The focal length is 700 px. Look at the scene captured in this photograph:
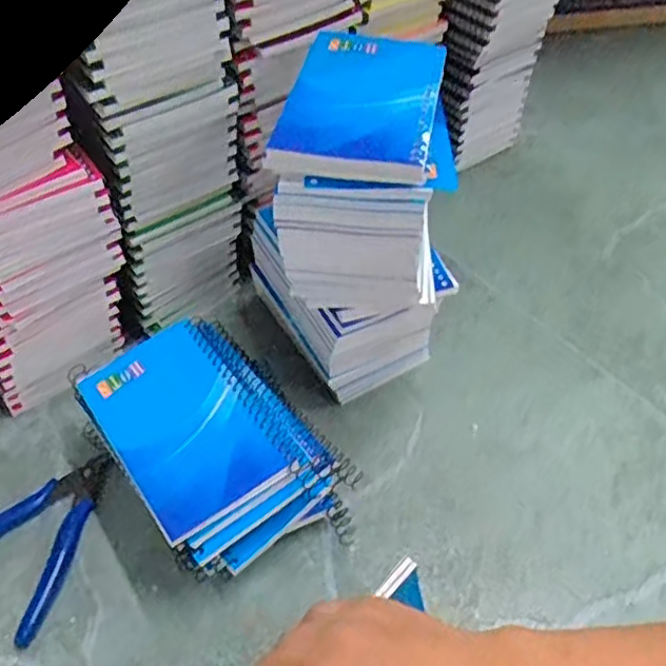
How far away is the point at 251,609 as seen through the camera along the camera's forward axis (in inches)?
16.25

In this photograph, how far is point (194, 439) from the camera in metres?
0.403

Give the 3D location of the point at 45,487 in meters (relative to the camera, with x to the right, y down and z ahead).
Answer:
(-0.193, 0.104, 0.470)

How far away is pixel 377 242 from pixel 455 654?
212 millimetres

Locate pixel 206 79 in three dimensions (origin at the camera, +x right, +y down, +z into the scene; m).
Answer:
(-0.080, -0.159, 0.439)

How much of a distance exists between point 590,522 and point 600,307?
7.45 inches

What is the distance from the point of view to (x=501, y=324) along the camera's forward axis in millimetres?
560

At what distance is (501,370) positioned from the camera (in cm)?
52.6

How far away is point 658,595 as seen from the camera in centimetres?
41.4

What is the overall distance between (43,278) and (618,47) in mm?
708

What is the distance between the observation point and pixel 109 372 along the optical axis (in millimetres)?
440

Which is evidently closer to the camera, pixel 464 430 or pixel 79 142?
pixel 79 142

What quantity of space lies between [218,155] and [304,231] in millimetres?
135

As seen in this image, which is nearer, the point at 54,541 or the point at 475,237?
the point at 54,541

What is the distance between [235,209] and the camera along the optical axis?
52.6 cm

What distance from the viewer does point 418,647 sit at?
28.9cm

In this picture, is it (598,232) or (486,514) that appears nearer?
(486,514)

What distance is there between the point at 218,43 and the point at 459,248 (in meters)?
0.276

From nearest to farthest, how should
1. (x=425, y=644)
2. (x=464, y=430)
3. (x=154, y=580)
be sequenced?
(x=425, y=644)
(x=154, y=580)
(x=464, y=430)

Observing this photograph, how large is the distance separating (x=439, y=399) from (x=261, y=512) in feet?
0.565

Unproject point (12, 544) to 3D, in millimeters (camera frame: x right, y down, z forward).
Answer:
(-205, 135, 447)

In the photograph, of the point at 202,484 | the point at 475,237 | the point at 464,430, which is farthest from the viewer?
the point at 475,237

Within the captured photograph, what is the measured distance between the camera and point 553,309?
1.854 ft
